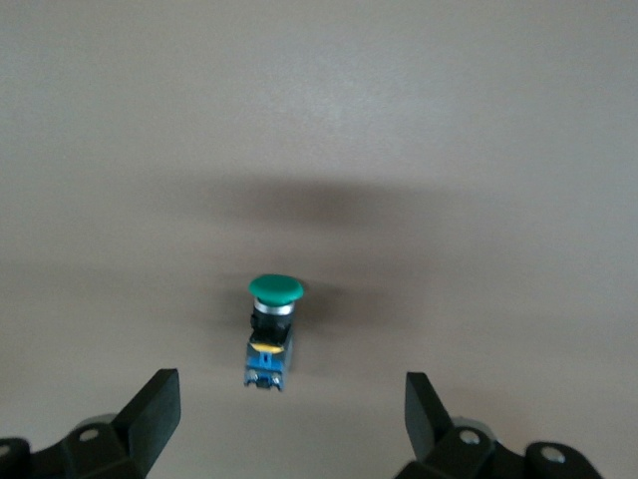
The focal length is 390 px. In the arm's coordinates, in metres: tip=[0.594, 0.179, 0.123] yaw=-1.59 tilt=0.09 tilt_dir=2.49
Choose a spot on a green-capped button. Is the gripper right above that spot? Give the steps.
Green-capped button: pixel (275, 289)
Where the gripper would land: (314, 287)
Gap right in the image ≈ -0.025 m
Gap up in the image ≈ 0.007 m
Image right, in the arm's axes = (cos(yaw), sin(yaw)) = (cos(-1.59), sin(-1.59)) = (-0.019, -1.000)
Image up, in the arm's axes = (-sin(yaw), cos(yaw)) = (1.000, -0.019)
Move = gap right × image right + gap up × image up = -0.025 × (-0.019, -1.000) + 0.007 × (1.000, -0.019) = (0.007, 0.025) m
Goal = tip + move = (0.594, 0.179) + (0.007, 0.025) = (0.601, 0.204) m
Distance to move = √(0.007² + 0.025²) = 0.026 m
Lined up (within 0.02 m)? 0.026 ≥ 0.02, so no
